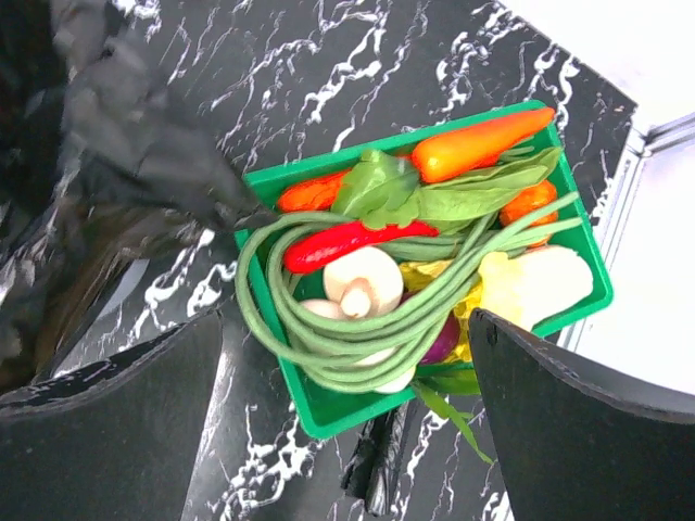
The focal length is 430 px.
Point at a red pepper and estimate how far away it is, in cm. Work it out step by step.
Position in the image: (307, 255)
Endpoints: (283, 261), (418, 221)
Size in pixels = sqrt((418 - 283)**2 + (261 - 221)**2) = 141 px
Physical size ~ 13.5 cm
Depth = focal length * physical size / size in pixels = 430 * 13.5 / 141 = 41.2 cm
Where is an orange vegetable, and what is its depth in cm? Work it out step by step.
Position in the image: (445, 156)
Endpoints: (479, 124), (491, 159)
Size in pixels = sqrt((491 - 479)**2 + (159 - 124)**2) = 37 px
Physical size ~ 3.8 cm
Depth = focal length * physical size / size in pixels = 430 * 3.8 / 37 = 44.2 cm
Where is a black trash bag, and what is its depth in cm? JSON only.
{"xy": [114, 179], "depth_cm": 16.8}
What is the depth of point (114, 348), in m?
0.397
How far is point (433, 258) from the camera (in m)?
0.452
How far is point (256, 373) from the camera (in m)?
0.428
